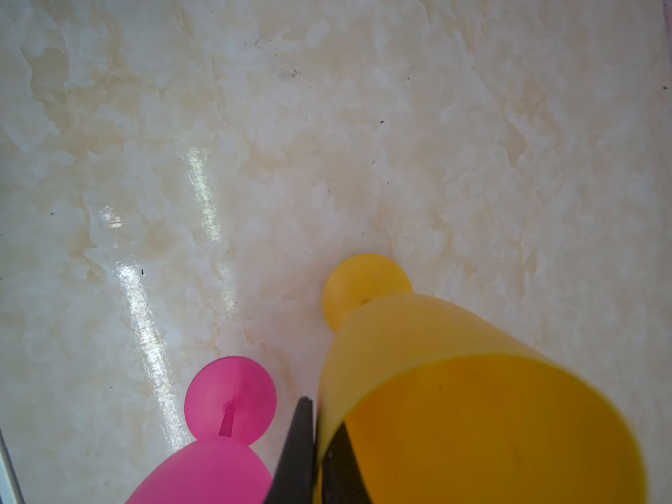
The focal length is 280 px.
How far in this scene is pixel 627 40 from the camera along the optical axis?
330 millimetres

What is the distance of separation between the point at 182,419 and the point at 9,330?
0.141m

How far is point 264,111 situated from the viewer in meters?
0.233

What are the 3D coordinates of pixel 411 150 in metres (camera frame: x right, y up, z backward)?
(0.069, 0.088, -0.269)

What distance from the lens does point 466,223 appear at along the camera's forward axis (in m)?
0.285

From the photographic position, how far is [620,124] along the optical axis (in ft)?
1.085

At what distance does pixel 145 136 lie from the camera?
210mm

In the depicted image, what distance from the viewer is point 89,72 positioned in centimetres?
20.0

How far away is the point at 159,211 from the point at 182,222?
19 mm

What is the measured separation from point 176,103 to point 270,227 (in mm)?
118

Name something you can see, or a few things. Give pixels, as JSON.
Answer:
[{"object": "pink glass", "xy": [230, 401]}, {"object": "yellow wine glass", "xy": [437, 340]}]

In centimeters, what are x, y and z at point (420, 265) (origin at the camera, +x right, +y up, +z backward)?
(7.8, -1.2, -27.3)

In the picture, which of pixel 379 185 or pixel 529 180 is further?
pixel 529 180

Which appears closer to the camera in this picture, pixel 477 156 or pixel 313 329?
pixel 313 329

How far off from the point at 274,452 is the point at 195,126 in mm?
266

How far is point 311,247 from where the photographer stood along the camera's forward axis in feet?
0.808

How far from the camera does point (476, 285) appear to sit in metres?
0.290
